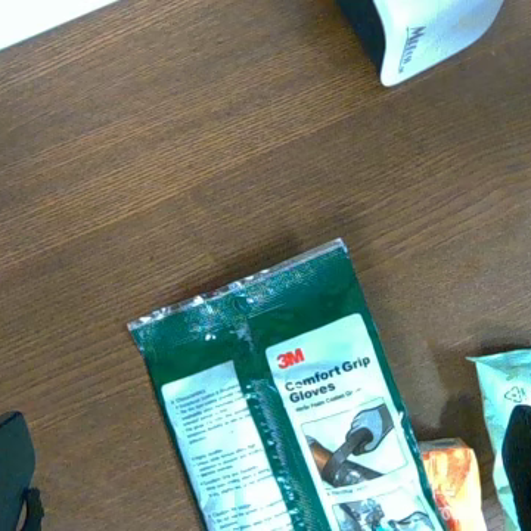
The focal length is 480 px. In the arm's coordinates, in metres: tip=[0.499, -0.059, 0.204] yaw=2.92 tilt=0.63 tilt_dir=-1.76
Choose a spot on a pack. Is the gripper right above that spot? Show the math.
Pack: pixel (288, 422)
Where the gripper would land: (274, 379)
Error right in the picture ≈ 0.008 m
Error up in the picture ≈ -0.024 m
Picture right, in the arm's axes = (cos(yaw), sin(yaw)) = (cos(2.92), sin(2.92)) = (-0.976, 0.220)
Picture up, in the arm's axes = (-sin(yaw), cos(yaw)) = (-0.220, -0.976)
Move = error right × picture right + error up × picture up = 0.008 × (-0.976, 0.220) + (-0.024) × (-0.220, -0.976) = (-0.003, 0.025) m
New position = tip + move = (0.499, -0.059) + (-0.003, 0.025) = (0.496, -0.034) m
Length of the move = √((-0.003)² + 0.025²) = 0.025 m
Lined up (within 0.02 m)? 0.025 ≥ 0.02, so no
